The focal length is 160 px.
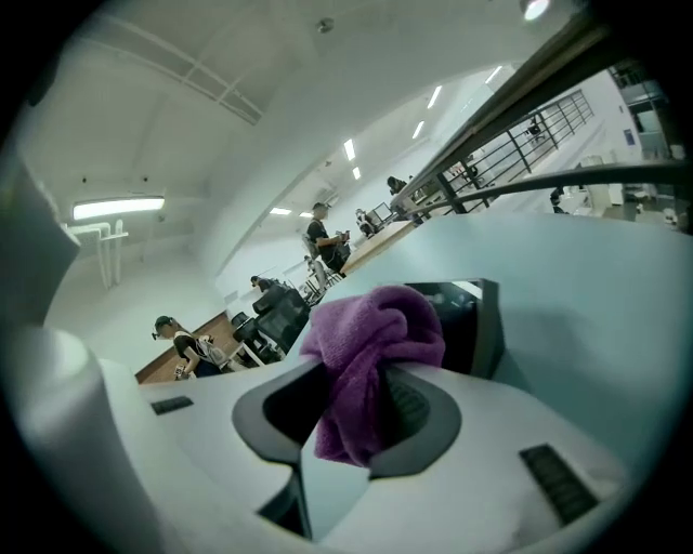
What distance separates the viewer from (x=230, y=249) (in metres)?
2.724

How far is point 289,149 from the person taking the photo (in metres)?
2.058

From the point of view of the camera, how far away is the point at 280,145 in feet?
6.698

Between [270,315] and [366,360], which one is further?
[270,315]

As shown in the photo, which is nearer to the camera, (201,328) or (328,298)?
(328,298)

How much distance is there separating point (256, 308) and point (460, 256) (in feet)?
5.335

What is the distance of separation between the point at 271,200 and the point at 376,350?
9.250ft

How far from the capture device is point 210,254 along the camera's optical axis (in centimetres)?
285.2

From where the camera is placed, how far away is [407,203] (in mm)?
2061

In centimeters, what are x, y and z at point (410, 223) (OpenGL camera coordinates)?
(55.7, 42.0, -134.0)

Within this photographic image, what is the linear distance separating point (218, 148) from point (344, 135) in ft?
6.868

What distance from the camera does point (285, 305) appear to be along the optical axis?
1495mm

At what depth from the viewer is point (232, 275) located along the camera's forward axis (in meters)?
3.593

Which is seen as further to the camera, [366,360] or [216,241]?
[216,241]

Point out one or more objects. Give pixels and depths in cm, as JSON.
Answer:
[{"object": "purple cloth", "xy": [375, 325], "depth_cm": 8.9}]

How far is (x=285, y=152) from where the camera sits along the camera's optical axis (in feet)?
6.804

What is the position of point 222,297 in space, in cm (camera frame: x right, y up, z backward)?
(-278.7, -57.3, -310.7)

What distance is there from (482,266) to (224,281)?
441.2 cm
